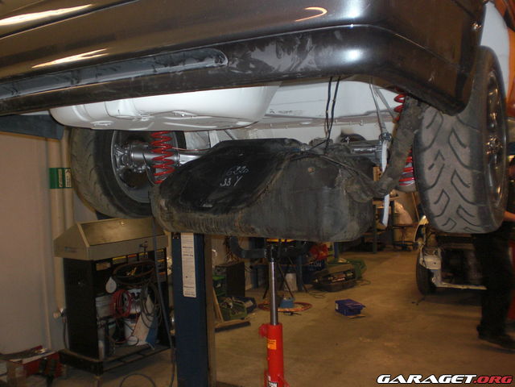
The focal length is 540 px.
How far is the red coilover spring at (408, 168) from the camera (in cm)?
184.0
